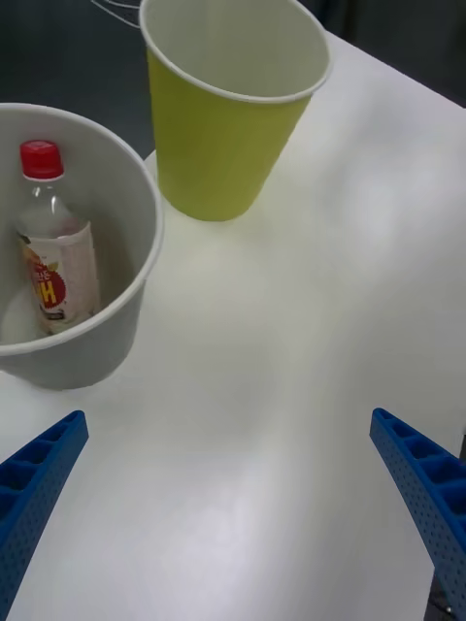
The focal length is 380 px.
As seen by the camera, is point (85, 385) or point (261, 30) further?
point (261, 30)

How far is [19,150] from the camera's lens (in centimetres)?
32.4

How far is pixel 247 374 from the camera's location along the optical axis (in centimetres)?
49.2

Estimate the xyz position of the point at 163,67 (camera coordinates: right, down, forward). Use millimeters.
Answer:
(-65, -235, 363)

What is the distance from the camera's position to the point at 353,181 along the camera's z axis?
67.5 centimetres

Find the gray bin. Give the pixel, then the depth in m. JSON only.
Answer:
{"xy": [87, 359], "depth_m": 0.334}

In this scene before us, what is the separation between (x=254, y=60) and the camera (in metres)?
0.498

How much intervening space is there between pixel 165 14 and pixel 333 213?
36.6 cm

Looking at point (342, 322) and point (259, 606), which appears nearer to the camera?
point (259, 606)

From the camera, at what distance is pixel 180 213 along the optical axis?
570 mm

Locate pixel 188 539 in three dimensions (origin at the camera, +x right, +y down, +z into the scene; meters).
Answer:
(-0.046, 0.243, 0.406)

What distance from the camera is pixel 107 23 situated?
2.552 feet

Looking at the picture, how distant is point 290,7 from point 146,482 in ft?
1.878

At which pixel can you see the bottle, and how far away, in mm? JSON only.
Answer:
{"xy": [56, 252], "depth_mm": 347}

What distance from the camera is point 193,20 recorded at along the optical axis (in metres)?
0.448

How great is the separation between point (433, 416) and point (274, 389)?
0.231 metres

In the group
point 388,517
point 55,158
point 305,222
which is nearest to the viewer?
point 55,158

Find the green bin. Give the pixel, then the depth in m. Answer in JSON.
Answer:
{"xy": [219, 147], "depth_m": 0.423}

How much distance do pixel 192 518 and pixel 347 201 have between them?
0.536 m

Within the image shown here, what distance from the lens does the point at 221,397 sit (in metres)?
0.473
